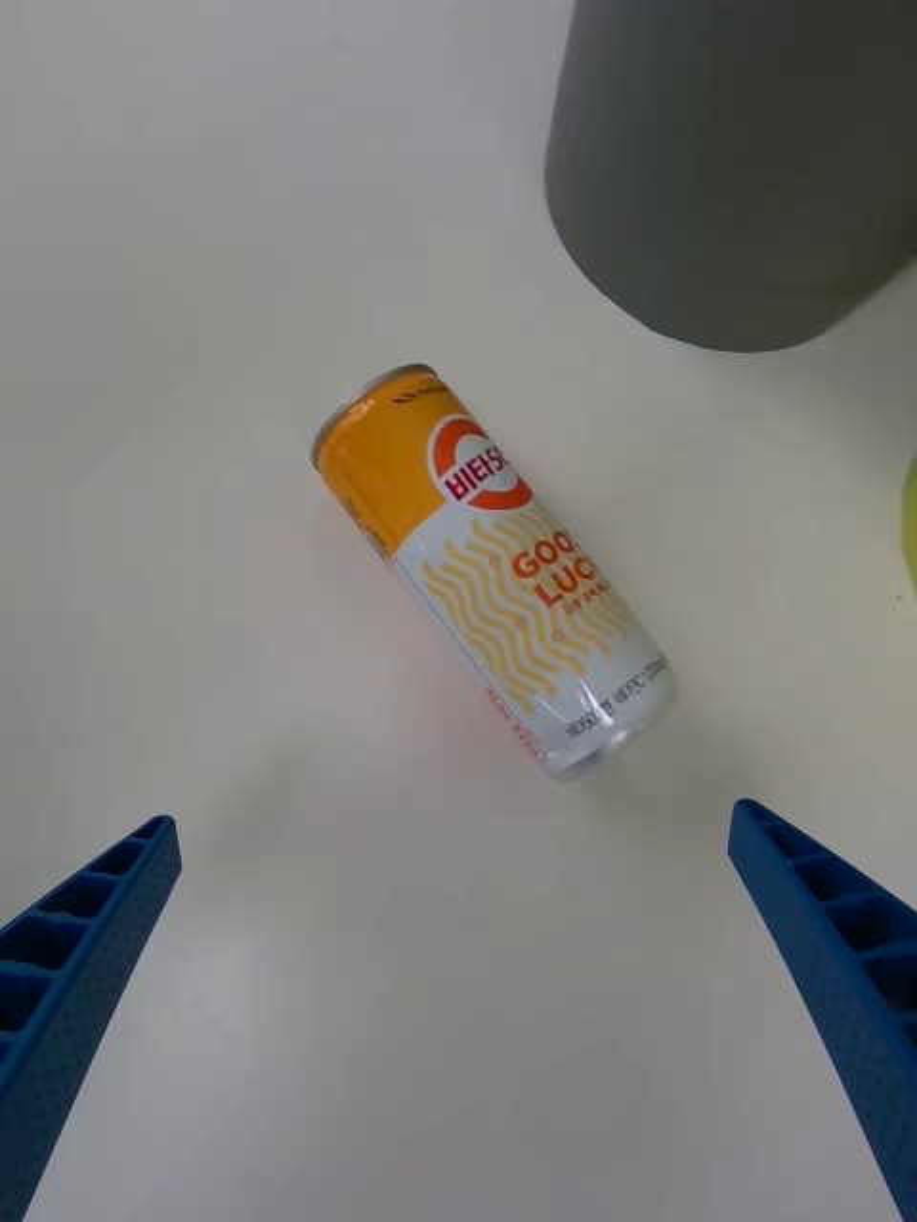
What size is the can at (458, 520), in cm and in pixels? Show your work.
Physical span ≈ 13.1 cm
Endpoints: (361, 391), (624, 741)
Span in pixels = √((624 − 361)² + (741 − 391)²) = 438 px
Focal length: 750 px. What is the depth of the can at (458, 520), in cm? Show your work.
Distance from the camera = focal length × physical span ÷ span in pixels = 750 × 13.1 ÷ 438 = 22.4 cm
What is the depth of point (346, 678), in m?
0.257
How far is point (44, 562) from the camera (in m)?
0.253
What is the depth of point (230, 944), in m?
0.231
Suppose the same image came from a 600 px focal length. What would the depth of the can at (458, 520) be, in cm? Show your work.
Distance from the camera = focal length × physical span ÷ span in pixels = 600 × 13.1 ÷ 438 = 17.9 cm
